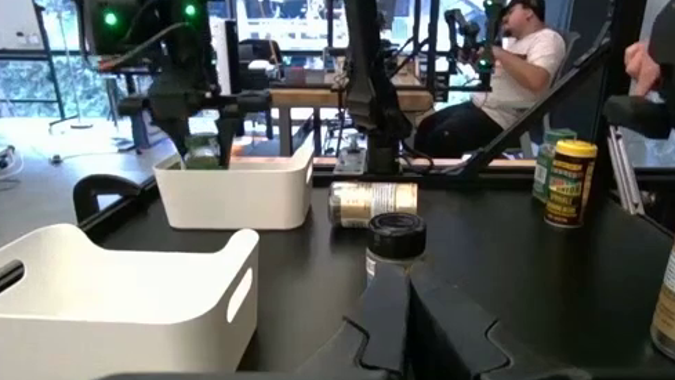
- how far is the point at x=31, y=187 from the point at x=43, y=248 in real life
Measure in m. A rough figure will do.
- 2.94 m
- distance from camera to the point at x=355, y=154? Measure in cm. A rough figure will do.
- 71 cm
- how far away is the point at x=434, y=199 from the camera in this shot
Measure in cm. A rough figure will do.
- 71 cm
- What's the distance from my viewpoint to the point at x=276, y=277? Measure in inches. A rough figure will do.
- 19 in
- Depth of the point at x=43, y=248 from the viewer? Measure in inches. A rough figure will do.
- 15 in
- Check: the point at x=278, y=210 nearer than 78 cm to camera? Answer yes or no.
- yes
